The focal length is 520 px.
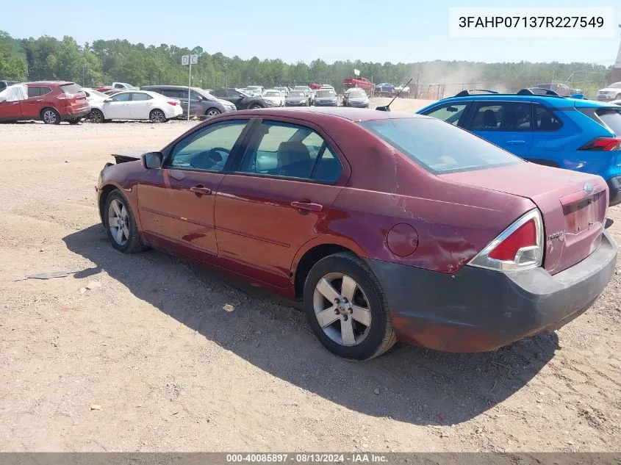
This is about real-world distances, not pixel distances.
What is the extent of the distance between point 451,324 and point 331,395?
82cm

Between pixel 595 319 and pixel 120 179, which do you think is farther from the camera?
pixel 120 179

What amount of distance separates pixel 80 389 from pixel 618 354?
3.45 metres

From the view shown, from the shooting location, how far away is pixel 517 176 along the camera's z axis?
3.27 metres

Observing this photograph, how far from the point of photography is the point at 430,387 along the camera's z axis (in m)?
3.18

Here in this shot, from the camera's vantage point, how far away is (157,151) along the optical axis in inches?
193

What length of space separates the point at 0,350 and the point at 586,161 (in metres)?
6.26

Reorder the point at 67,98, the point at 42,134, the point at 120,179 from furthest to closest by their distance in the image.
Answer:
the point at 67,98
the point at 42,134
the point at 120,179

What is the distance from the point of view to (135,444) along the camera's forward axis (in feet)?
8.66

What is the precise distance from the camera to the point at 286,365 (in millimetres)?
3395

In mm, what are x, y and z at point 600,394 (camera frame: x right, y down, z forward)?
(1705, 950, 3074)

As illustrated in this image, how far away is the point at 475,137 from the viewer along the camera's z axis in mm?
4152

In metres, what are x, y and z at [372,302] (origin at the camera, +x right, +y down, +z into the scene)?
(0.37, 0.42, 3.11)

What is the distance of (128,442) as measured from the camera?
8.70ft

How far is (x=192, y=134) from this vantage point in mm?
4613

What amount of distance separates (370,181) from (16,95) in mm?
20973

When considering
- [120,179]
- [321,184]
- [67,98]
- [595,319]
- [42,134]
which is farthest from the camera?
[67,98]

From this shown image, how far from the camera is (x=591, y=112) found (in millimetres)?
6504

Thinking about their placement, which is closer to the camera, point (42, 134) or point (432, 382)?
point (432, 382)

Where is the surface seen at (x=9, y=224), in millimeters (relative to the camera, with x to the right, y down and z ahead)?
(-3603, -97, 6258)

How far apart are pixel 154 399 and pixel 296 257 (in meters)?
1.25

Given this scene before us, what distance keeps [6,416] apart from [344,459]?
1.82 m

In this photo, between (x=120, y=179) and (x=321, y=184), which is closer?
(x=321, y=184)
